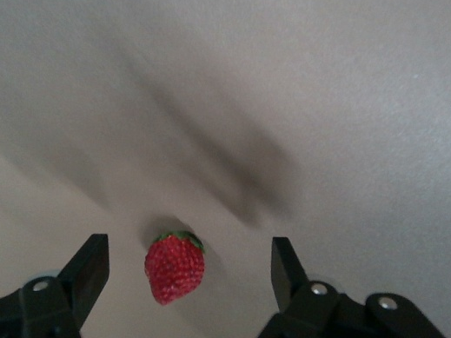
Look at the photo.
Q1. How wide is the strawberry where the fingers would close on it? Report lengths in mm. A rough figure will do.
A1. 31

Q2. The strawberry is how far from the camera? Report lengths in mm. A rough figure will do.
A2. 174

